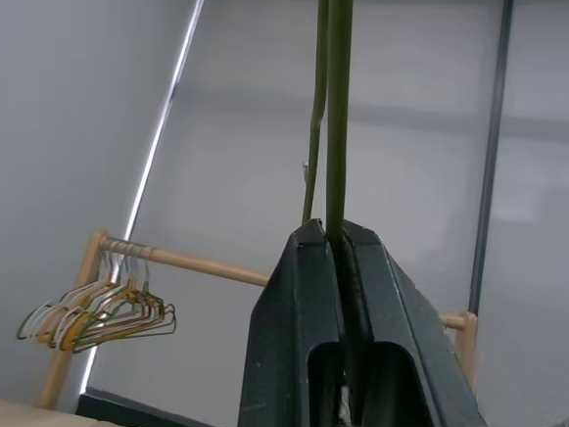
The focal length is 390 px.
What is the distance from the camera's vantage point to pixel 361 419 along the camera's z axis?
6.8cm

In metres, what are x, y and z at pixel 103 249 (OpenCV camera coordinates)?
(-0.380, 0.075, 0.812)

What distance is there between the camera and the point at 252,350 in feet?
0.209

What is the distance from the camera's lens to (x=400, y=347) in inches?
2.41

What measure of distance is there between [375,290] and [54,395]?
0.896 meters

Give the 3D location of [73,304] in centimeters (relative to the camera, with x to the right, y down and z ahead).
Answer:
(-38.6, 16.6, 70.8)

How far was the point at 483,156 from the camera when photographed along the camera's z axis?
44.32 inches

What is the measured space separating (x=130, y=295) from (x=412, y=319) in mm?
748

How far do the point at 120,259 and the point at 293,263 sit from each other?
0.826m

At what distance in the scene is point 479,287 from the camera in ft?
3.489

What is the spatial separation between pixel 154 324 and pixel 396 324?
0.731 m

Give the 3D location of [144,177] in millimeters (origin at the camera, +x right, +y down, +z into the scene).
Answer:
(-469, -120, 1299)

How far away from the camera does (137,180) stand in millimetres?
1296

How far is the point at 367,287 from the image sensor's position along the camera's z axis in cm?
6.9

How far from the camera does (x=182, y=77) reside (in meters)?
1.325

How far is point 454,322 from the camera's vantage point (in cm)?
72.4
